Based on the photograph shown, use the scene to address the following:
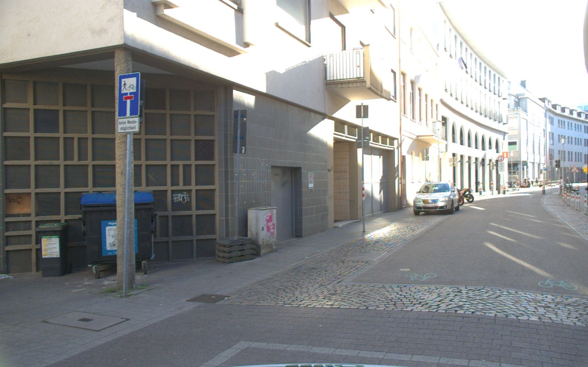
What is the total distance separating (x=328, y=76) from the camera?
15609mm

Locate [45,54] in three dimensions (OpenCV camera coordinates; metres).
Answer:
(-4.16, -1.98, 8.13)

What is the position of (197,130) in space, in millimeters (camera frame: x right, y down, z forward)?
(-2134, -1007, 10482)

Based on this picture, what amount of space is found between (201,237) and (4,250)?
142 inches

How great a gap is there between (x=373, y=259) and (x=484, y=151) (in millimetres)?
56364

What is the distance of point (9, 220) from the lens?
9091 millimetres

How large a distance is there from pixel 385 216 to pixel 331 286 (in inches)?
567

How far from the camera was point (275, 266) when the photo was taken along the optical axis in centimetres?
982

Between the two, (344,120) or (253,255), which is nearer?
(253,255)

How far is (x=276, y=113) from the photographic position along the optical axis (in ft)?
41.2

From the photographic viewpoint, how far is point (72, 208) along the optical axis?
9.56 metres

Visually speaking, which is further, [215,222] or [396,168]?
[396,168]

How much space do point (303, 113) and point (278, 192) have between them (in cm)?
237

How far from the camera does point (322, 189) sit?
15459 millimetres

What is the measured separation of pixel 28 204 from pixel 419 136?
2480 centimetres

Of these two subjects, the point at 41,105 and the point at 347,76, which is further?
the point at 347,76

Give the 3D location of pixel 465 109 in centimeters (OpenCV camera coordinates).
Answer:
(1775, -726, 5257)

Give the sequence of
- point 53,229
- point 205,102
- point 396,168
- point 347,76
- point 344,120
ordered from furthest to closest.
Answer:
point 396,168, point 344,120, point 347,76, point 205,102, point 53,229

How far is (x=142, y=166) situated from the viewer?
10.0 meters

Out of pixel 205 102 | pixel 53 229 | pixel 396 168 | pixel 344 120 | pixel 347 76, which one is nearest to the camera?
pixel 53 229

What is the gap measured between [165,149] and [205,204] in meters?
1.36

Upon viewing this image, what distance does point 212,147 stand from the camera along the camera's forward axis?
34.7ft

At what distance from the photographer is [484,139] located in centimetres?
6246
